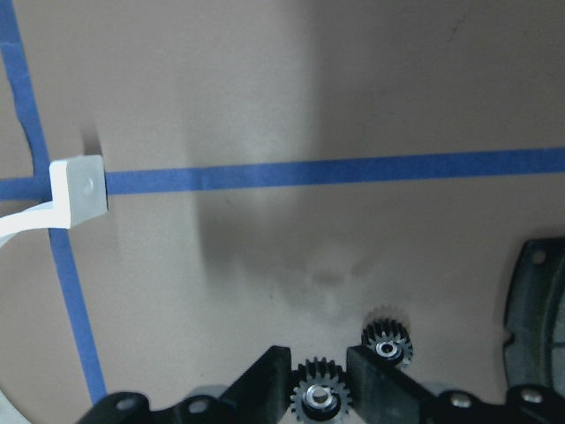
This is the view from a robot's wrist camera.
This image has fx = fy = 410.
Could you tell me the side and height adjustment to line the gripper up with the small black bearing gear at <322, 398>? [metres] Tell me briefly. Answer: I'd say 0.001 metres to the right and 0.004 metres down.
